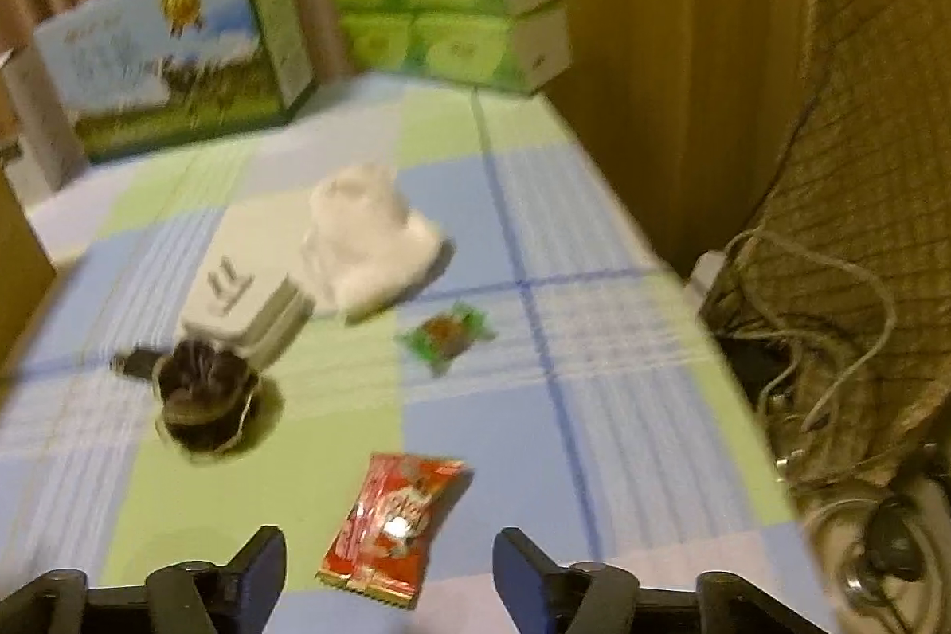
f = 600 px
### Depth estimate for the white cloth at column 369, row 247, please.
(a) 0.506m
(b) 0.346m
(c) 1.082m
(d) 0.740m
b

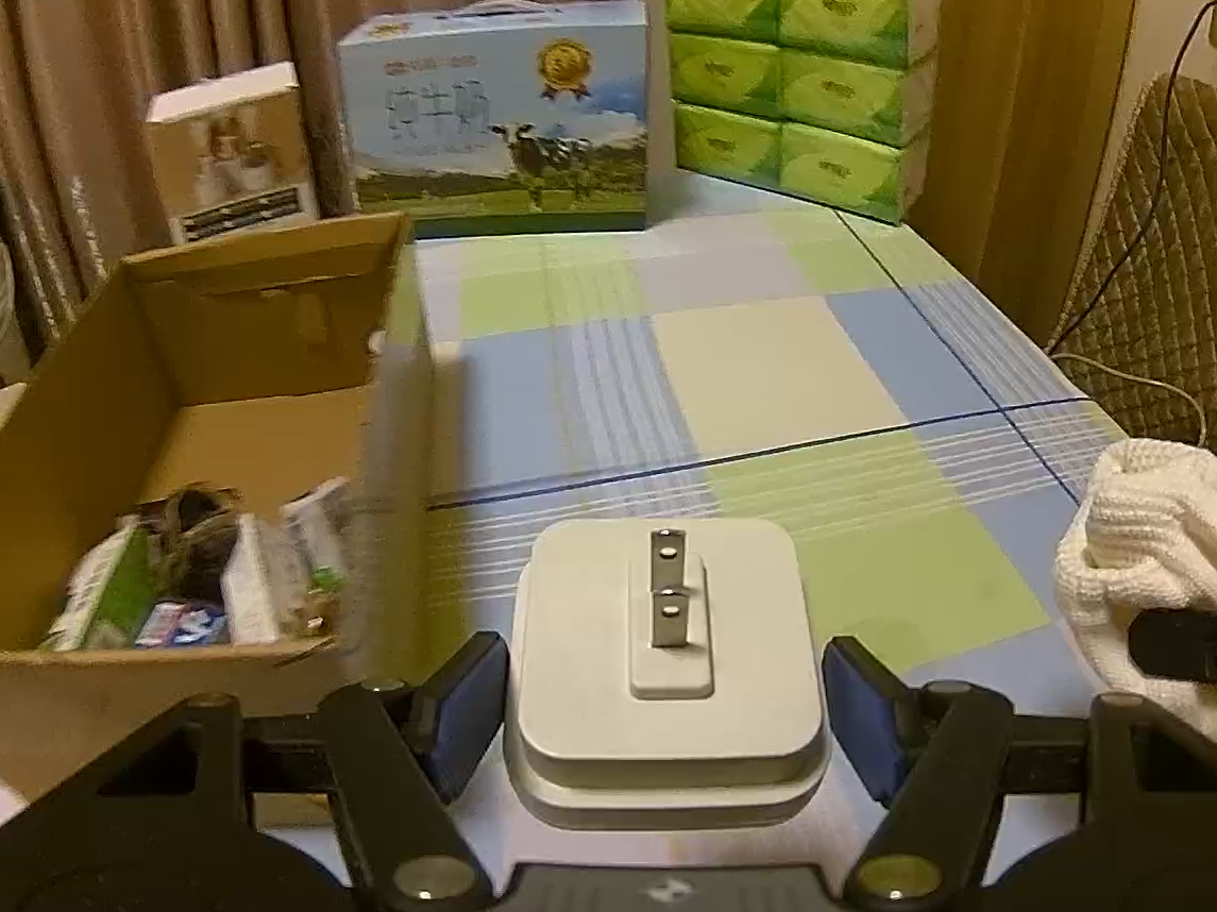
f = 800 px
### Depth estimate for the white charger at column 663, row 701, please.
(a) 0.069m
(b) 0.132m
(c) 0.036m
b

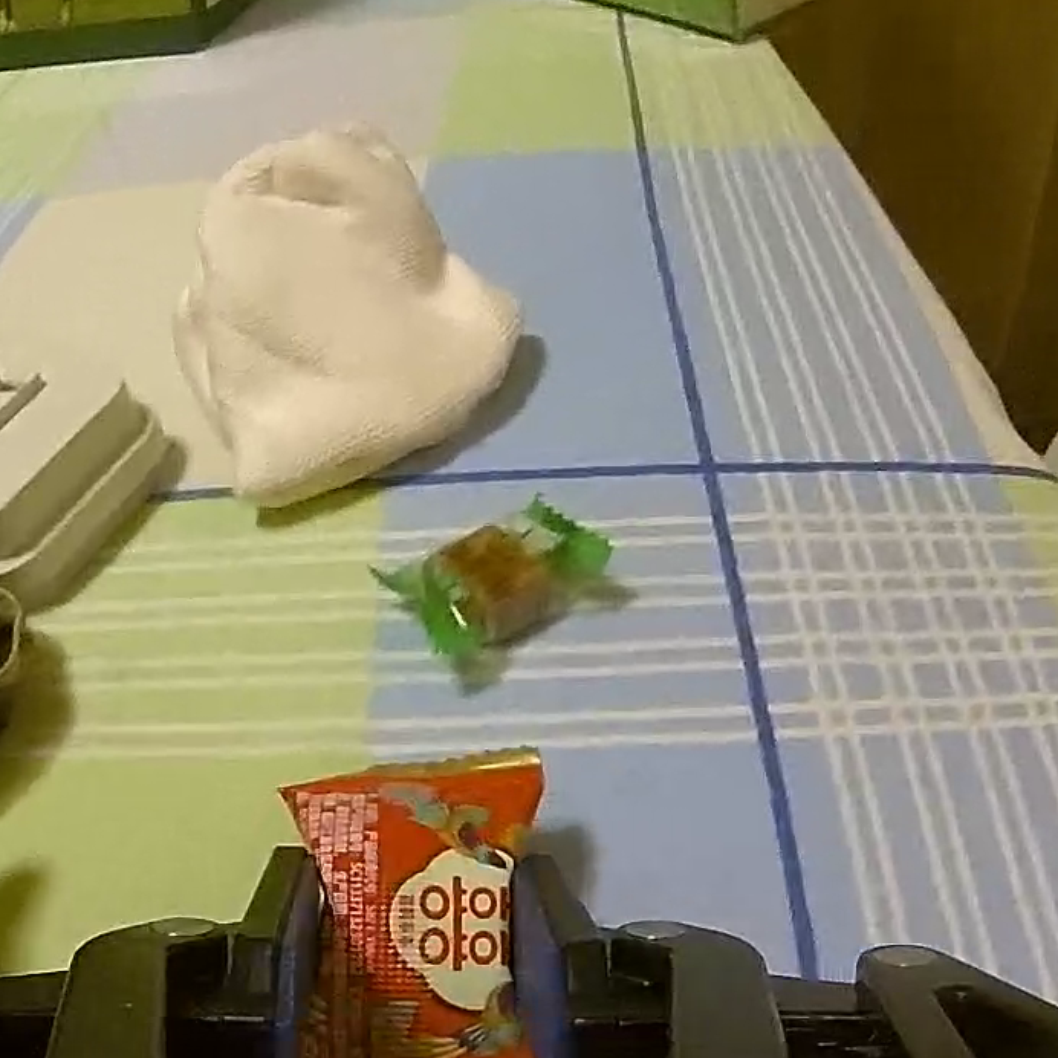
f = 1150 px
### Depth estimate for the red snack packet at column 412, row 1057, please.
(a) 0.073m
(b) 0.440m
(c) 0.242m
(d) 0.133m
d

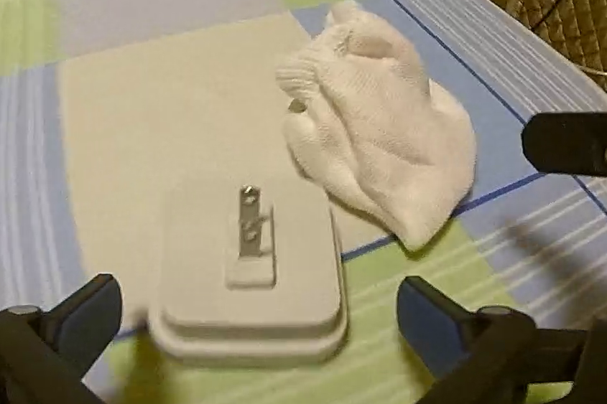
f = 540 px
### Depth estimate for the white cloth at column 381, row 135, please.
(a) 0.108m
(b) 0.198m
b

